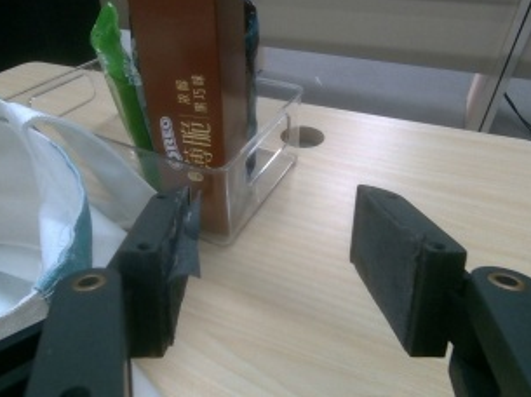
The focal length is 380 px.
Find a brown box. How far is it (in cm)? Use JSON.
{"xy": [185, 9], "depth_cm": 20.6}
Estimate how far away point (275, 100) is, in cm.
37.6
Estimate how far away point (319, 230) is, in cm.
31.6
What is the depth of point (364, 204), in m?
0.09
